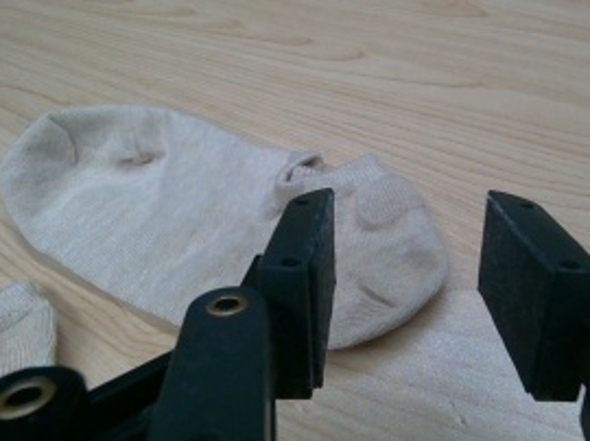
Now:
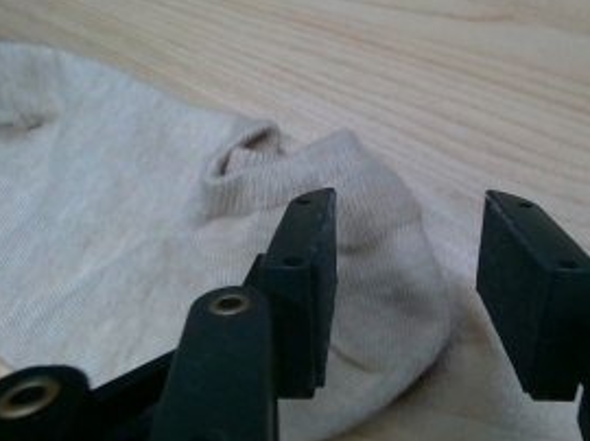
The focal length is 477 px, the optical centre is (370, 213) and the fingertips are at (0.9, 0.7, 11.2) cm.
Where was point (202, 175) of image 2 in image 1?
[276, 182]
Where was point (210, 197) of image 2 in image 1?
[282, 195]
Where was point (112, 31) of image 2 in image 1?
[195, 100]
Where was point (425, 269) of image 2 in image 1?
[429, 235]
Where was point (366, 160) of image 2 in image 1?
[385, 172]
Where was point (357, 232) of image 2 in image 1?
[382, 214]
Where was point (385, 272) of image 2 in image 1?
[403, 238]
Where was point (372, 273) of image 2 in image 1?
[394, 240]
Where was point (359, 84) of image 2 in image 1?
[376, 130]
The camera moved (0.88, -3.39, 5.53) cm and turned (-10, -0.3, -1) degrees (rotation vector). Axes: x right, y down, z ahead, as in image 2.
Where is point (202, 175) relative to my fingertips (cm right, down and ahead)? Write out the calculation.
In image 1: (276, 182)
Lens distortion: small
Corrected for the turn = (276, 182) rotated by (10, 0.3, 1) degrees = (277, 95)
Disparity in y = 95 − 175 = -80 px
Pixels from centre = 95 − 213 = -118 px
Depth = (focal length × move down − pixels from centre × move ahead) / disparity = (477 × (-3.39) − (-118) × 5.53) / (-80) = (-1617.03 − (-652.54)) / (-80) = -964.49 / (-80) = 12.1 cm
Right of the camera = (x − centre x) × depth / focal length = (202 − 370) × 12.1 / 477 = -4.3 cm
Down from the camera = (y − centre y) × depth / focal length = (175 − 213) × 12.1 / 477 = -1.0 cm
From the fingertips = (right, down, depth) − fingertips = (-4.3, -1.0, 12.1) − (0.9, 0.7, 11.2) = (-5.2, -1.7, 0.9) cm
Is that point where the fingertips would close? no
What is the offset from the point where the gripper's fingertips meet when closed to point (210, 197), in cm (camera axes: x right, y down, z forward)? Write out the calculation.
In image 1: (282, 195)
Lens distortion: small
Corrected for the turn = (282, 195) rotated by (10, 0.3, 1) degrees = (284, 109)
Disparity in y = 109 − 197 = -88 px
Pixels from centre = 109 − 213 = -104 px
Depth = (focal length × move down − pixels from centre × move ahead) / disparity = (477 × (-3.39) − (-104) × 5.53) / (-88) = (-1617.03 − (-575.12)) / (-88) = -1041.91 / (-88) = 11.8 cm
Right of the camera = (x − centre x) × depth / focal length = (210 − 370) × 11.8 / 477 = -4.0 cm
Down from the camera = (y − centre y) × depth / focal length = (197 − 213) × 11.8 / 477 = -0.4 cm
From the fingertips = (right, down, depth) − fingertips = (-4.0, -0.4, 11.8) − (0.9, 0.7, 11.2) = (-4.9, -1.1, 0.6) cm
Is that point where the fingertips would close? maybe
